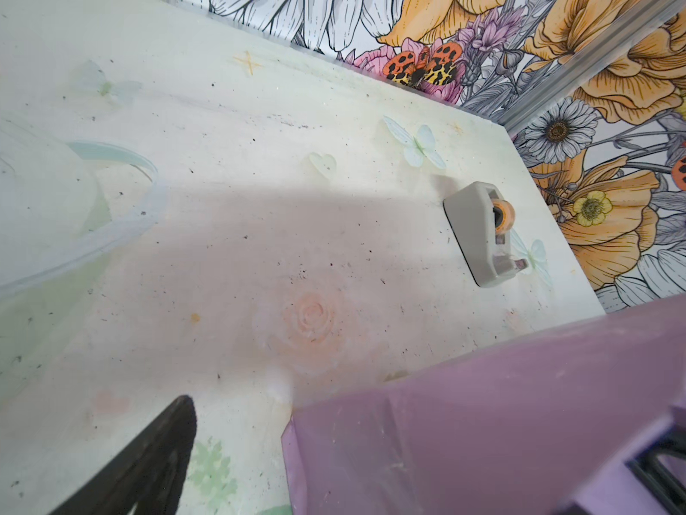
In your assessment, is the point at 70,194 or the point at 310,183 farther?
the point at 310,183

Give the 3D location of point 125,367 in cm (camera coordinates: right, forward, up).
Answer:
(-12.5, 15.8, -5.9)

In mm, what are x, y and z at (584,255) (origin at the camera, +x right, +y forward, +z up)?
(483, 625, 5)

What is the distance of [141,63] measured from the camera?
238 millimetres

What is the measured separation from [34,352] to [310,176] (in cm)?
23.5

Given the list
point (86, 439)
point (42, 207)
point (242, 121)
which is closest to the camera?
point (86, 439)

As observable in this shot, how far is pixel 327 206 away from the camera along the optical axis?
0.290 m

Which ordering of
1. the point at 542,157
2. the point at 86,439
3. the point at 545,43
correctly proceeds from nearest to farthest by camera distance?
the point at 86,439, the point at 545,43, the point at 542,157

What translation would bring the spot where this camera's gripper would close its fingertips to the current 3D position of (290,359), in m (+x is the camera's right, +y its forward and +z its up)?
(-0.031, 0.117, -0.022)

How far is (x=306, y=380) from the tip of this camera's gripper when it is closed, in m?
0.124

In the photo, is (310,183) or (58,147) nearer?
(58,147)

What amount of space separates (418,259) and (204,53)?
30.5 centimetres

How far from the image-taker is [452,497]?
0.087m

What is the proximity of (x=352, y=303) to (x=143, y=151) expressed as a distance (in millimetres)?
205

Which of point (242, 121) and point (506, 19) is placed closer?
point (242, 121)

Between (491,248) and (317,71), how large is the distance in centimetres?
30.4

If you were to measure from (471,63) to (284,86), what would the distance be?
39.0 centimetres

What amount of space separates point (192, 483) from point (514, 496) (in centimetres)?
16.4

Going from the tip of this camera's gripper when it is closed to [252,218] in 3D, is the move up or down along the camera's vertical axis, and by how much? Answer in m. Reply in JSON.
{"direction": "up", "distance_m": 0.079}

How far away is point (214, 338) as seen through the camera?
0.189m

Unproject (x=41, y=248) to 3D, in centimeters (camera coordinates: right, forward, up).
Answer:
(-17.8, 15.6, 0.5)

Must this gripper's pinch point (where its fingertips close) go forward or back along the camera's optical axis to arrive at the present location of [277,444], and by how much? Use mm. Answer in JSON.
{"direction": "forward", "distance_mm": 91}

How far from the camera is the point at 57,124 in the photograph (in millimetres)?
184

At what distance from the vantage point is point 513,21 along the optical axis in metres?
0.483

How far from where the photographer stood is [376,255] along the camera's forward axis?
0.984ft

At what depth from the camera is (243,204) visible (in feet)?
0.788

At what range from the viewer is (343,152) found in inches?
13.29
